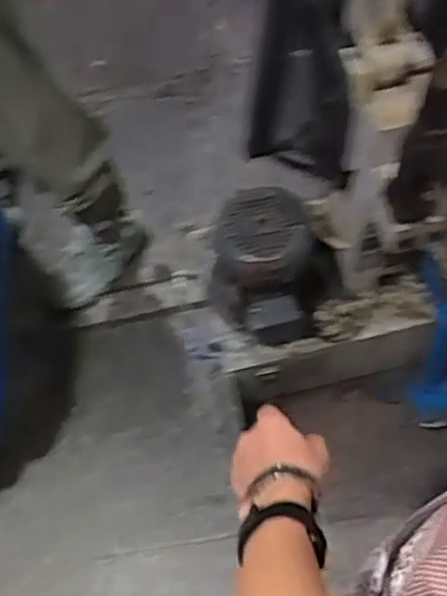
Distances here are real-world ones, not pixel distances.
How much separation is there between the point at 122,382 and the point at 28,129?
2.096 feet

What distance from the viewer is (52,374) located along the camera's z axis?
4.971ft

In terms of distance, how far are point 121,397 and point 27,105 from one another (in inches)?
27.29

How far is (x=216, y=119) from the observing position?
1758mm

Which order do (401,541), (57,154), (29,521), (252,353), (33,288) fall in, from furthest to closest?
(33,288), (29,521), (252,353), (57,154), (401,541)

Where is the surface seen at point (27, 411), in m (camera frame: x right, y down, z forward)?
(-0.417, 0.243, 1.466)

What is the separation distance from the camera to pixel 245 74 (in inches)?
72.24

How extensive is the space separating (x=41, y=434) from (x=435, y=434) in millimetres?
808

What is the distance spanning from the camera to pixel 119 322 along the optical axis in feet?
5.155

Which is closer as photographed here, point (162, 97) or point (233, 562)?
point (233, 562)

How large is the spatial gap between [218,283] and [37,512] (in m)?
0.617

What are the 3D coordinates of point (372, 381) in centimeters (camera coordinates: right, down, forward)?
(30.5, 17.3, 145.4)

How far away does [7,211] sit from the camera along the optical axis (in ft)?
5.345

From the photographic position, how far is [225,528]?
4.512 ft

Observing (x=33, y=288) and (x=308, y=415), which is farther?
(x=33, y=288)

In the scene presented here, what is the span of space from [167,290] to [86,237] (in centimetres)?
22.2

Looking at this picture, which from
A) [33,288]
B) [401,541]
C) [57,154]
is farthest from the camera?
[33,288]

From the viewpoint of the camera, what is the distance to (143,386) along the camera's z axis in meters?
1.515

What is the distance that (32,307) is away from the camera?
1.580 m

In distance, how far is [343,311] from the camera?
128.1 cm

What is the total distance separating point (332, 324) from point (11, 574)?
2.645ft

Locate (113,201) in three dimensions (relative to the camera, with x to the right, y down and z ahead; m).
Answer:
(-0.209, -0.182, 1.325)

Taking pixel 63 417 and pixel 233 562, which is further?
pixel 63 417
